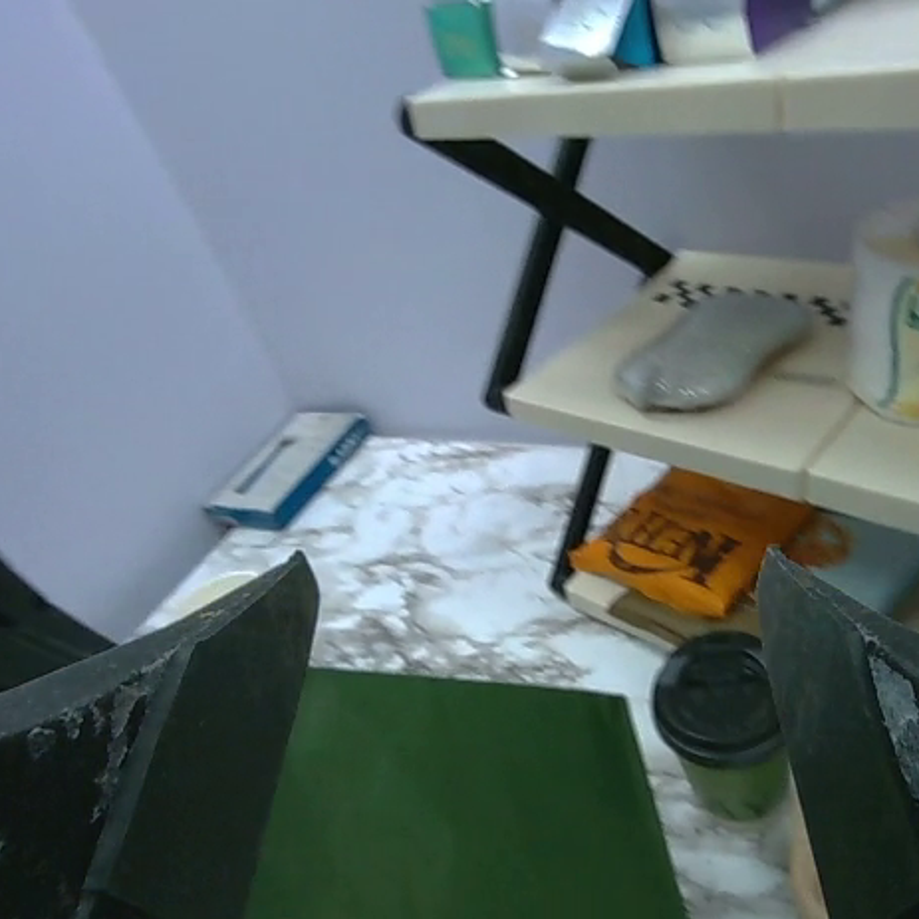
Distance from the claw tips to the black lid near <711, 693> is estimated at 0.345 metres.
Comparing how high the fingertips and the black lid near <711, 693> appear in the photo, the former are higher.
